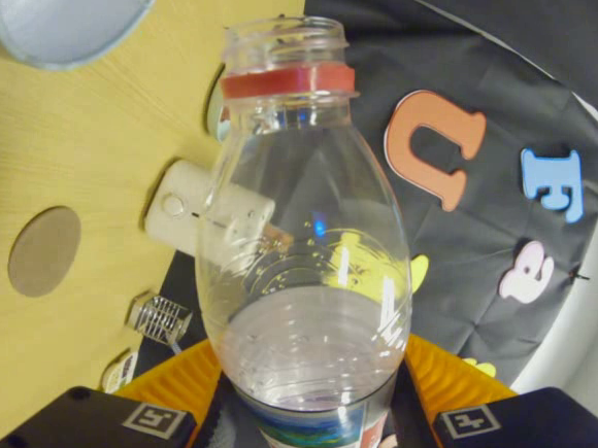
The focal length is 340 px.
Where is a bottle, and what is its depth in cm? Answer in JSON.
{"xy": [302, 255], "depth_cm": 8.0}
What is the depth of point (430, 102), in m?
0.888
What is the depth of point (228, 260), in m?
0.084
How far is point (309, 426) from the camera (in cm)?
8.7
